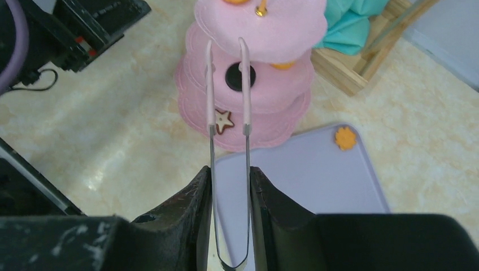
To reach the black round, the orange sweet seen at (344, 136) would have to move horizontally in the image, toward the left.
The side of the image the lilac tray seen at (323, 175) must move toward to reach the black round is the left.
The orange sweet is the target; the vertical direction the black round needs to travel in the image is down.
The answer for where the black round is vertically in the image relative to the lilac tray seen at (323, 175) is up.
